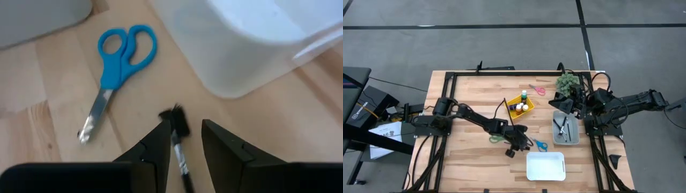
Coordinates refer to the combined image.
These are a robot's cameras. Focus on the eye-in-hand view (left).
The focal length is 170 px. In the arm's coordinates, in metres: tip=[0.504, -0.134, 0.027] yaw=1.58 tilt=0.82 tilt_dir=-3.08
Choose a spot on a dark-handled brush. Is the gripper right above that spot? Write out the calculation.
Dark-handled brush: pixel (178, 140)
Spot straight below the gripper: (188, 140)
Error right in the image ≈ -0.007 m
Error up in the image ≈ -0.001 m
Image right, in the arm's axes = (cos(yaw), sin(yaw)) = (cos(1.58), sin(1.58)) = (-0.009, 1.000)
Image up, in the arm's axes = (-sin(yaw), cos(yaw)) = (-1.000, -0.009)
Move = error right × image right + error up × image up = -0.007 × (-0.009, 1.000) + (-0.001) × (-1.000, -0.009) = (0.001, -0.007) m
New position = tip + move = (0.504, -0.134) + (0.001, -0.007) = (0.505, -0.141) m
Length of the move = √(0.001² + (-0.007)²) = 0.007 m
Lined up (within 0.02 m)? 0.007 < 0.02, so yes
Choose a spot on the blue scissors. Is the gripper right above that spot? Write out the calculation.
Blue scissors: pixel (115, 61)
Spot straight below the gripper: (188, 140)
Error right in the image ≈ -0.064 m
Error up in the image ≈ 0.070 m
Image right, in the arm's axes = (cos(yaw), sin(yaw)) = (cos(1.58), sin(1.58)) = (-0.009, 1.000)
Image up, in the arm's axes = (-sin(yaw), cos(yaw)) = (-1.000, -0.009)
Move = error right × image right + error up × image up = -0.064 × (-0.009, 1.000) + 0.070 × (-1.000, -0.009) = (-0.069, -0.065) m
New position = tip + move = (0.504, -0.134) + (-0.069, -0.065) = (0.435, -0.199) m
Length of the move = √((-0.069)² + (-0.065)²) = 0.095 m
Lined up (within 0.02 m)? 0.095 ≥ 0.02, so no
